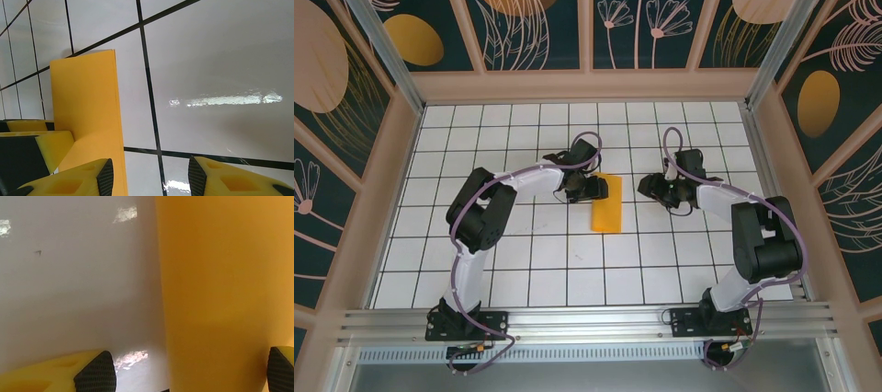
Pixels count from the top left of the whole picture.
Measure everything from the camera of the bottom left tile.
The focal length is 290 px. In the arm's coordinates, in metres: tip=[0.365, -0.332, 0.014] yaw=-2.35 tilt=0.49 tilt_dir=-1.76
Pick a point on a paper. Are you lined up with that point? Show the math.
Paper: pixel (252, 237)
Where the gripper would land: (188, 358)
Error right in the image ≈ 0.017 m
Error up in the image ≈ 0.039 m
Image right, in the arm's axes = (cos(yaw), sin(yaw)) = (cos(-2.35), sin(-2.35)) = (-0.703, -0.711)
Image up, in the arm's axes = (-sin(yaw), cos(yaw)) = (0.711, -0.703)
Move = error right × image right + error up × image up = 0.017 × (-0.703, -0.711) + 0.039 × (0.711, -0.703) = (0.016, -0.040) m
Target = tip + move = (0.365, -0.332) + (0.016, -0.040) = (0.381, -0.372) m
Distance to move = √(0.016² + (-0.040)²) = 0.043 m
Lined up (within 0.02 m)? 0.043 ≥ 0.02, so no
